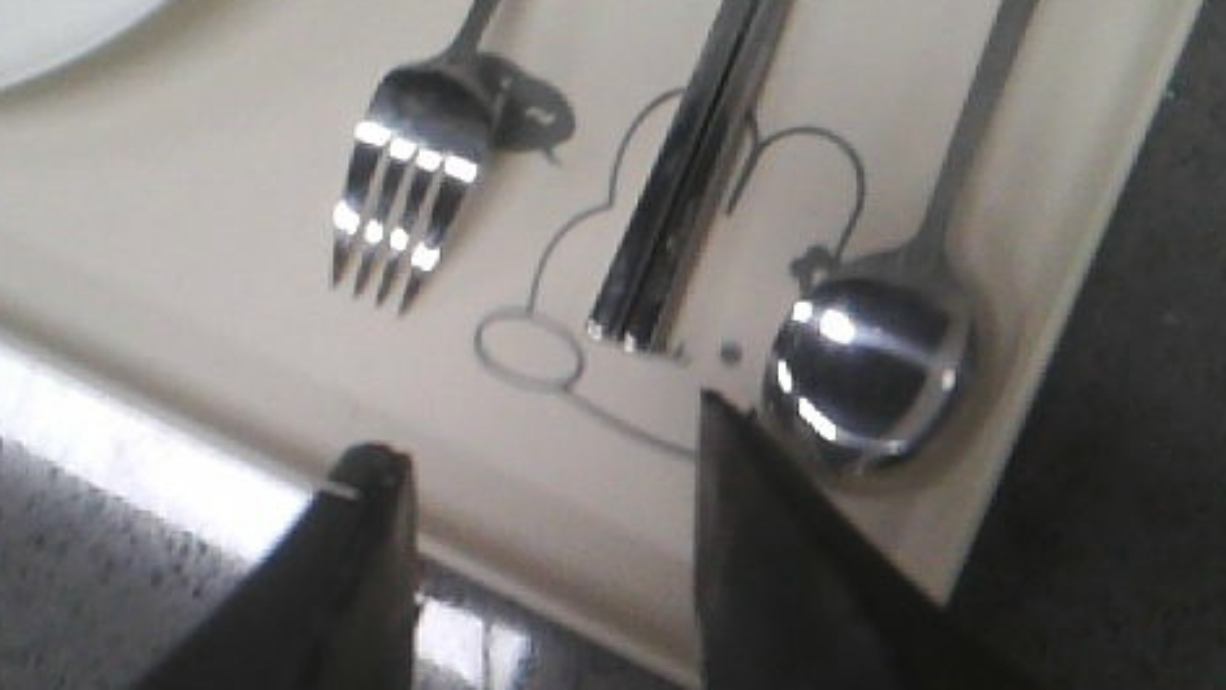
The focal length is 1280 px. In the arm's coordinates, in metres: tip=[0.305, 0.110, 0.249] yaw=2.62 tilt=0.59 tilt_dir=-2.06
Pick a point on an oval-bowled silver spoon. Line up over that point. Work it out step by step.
Oval-bowled silver spoon: pixel (873, 352)
Spot straight below the gripper: (585, 505)
Offset right in the picture ~ 0.054 m
Offset up in the picture ~ 0.026 m
Picture right, in the arm's axes = (cos(yaw), sin(yaw)) = (cos(2.62), sin(2.62)) = (-0.867, 0.498)
Picture up, in the arm's axes = (-sin(yaw), cos(yaw)) = (-0.498, -0.867)
Move = offset right * picture right + offset up * picture up = 0.054 * (-0.867, 0.498) + 0.026 * (-0.498, -0.867) = (-0.060, 0.004) m
Target = tip + move = (0.305, 0.110) + (-0.060, 0.004) = (0.245, 0.114) m
Distance to move = sqrt((-0.060)**2 + 0.004**2) = 0.060 m
Lined up before moving (within 0.02 m)? 0.060 >= 0.02, so no
